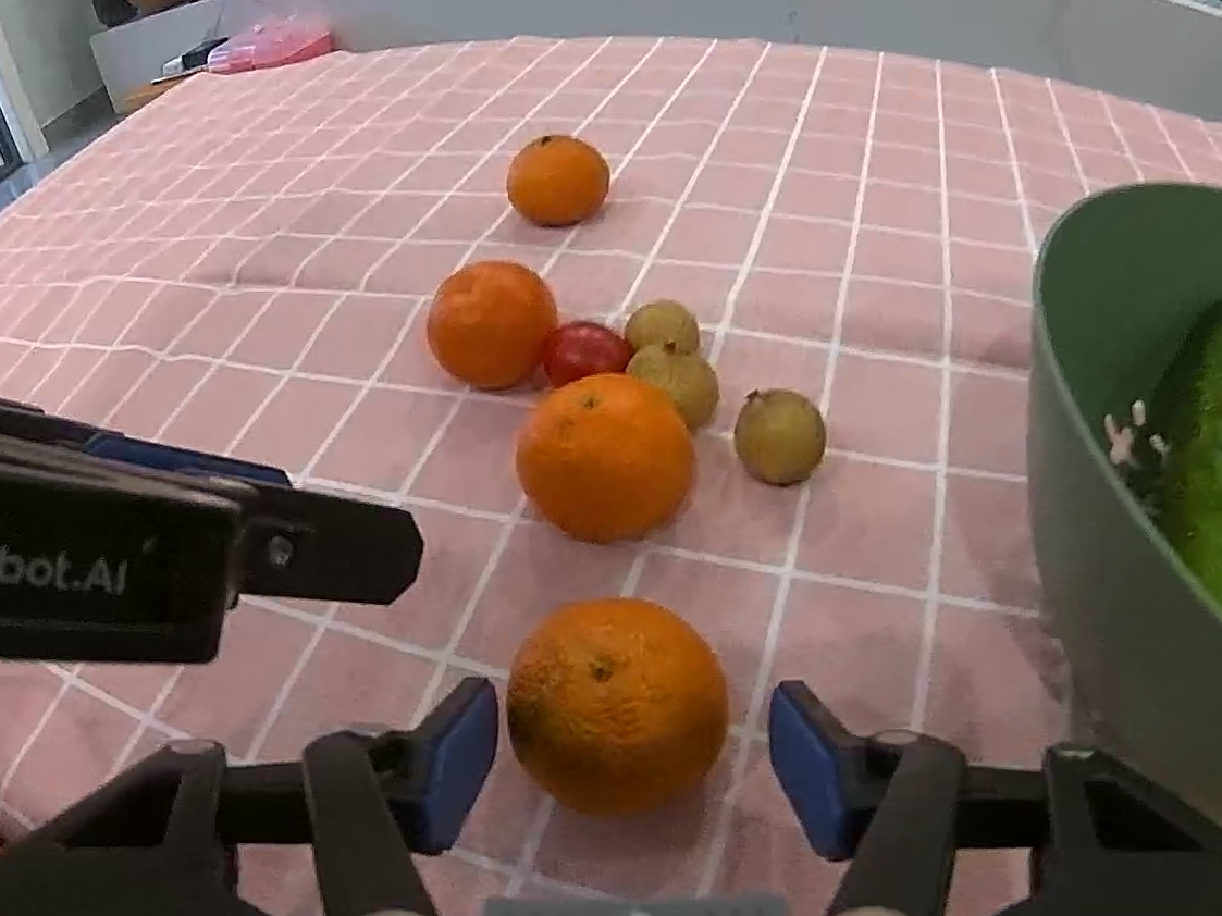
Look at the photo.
1. Camera's view: is rightward or leftward the way to push the cucumber so it ends up touching the small brownish-green fruit @ (777, 435)?
A: leftward
B: rightward
A
2. On the horizontal interval spanning the centers of the cucumber and the small brownish-green fruit @ (777, 435), which end, left or right, is the small brownish-green fruit @ (777, 435) at?
A: left
B: right
A
3. To centre the green bowl @ (1182, 695) in the photo, should the camera be panned right or left?
A: right
B: left
A
4. From which side should air be blown at the green bowl @ (1182, 695) to move it away from the photo's middle, right or left?
A: left
B: right
A
